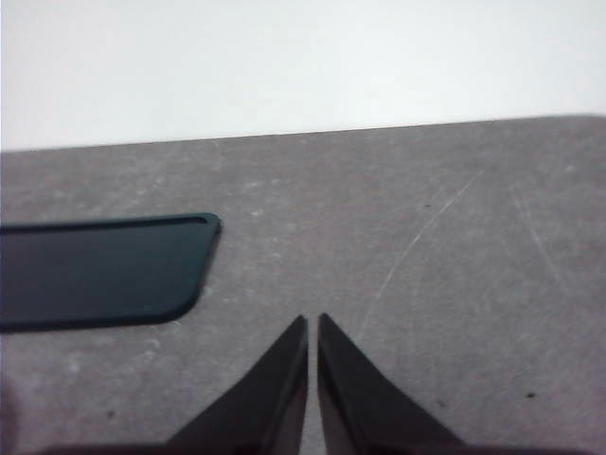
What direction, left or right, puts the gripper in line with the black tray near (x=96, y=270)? Left
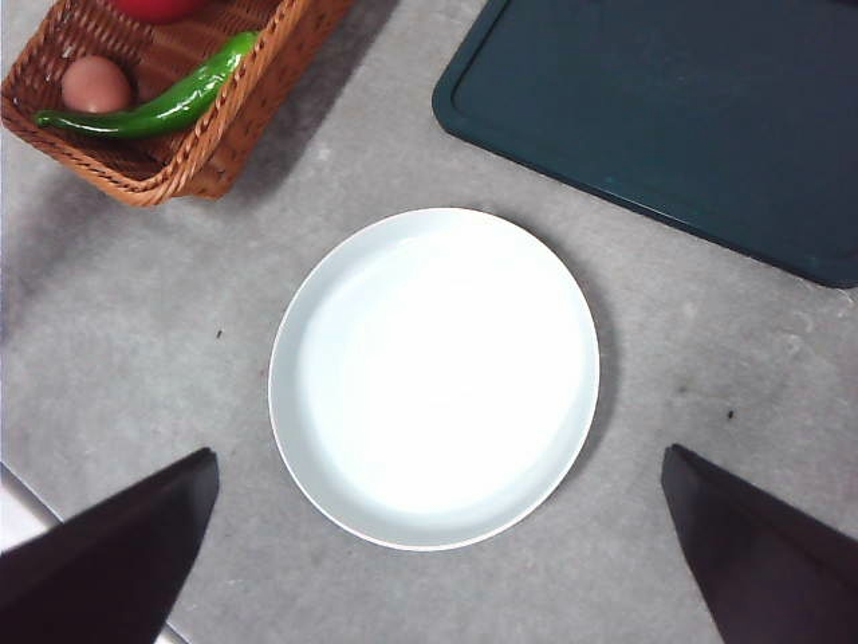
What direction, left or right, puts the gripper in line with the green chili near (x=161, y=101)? Left
